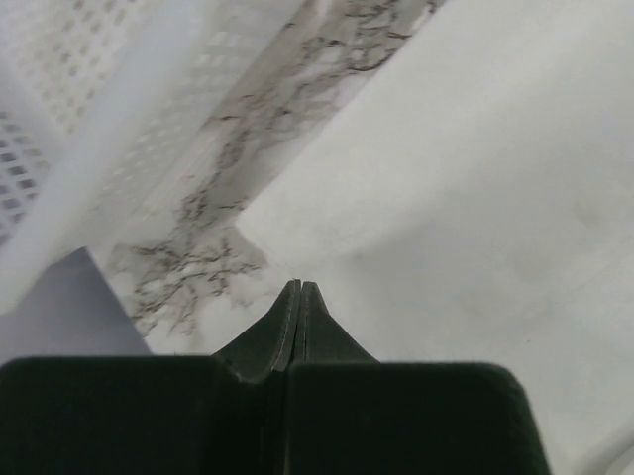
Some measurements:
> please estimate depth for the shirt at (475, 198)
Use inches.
7
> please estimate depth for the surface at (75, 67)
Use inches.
9
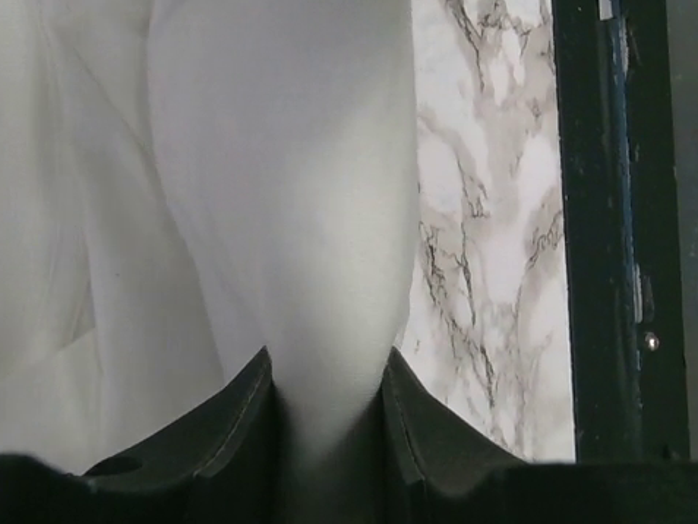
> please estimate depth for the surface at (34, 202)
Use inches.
6
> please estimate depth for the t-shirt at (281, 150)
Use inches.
5
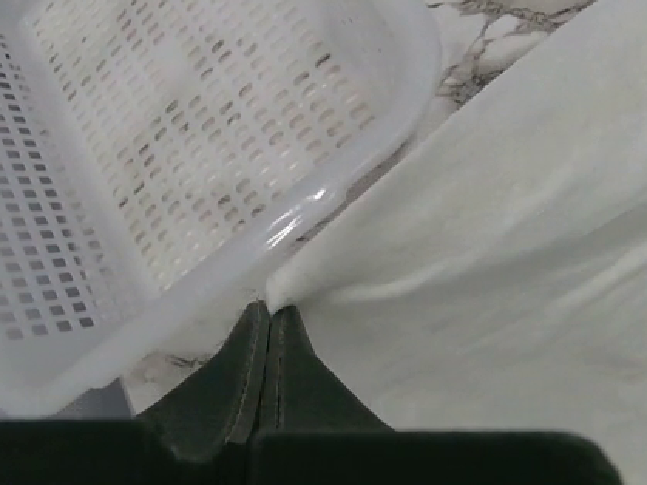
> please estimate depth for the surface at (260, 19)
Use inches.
14
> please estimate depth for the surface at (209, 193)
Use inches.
14
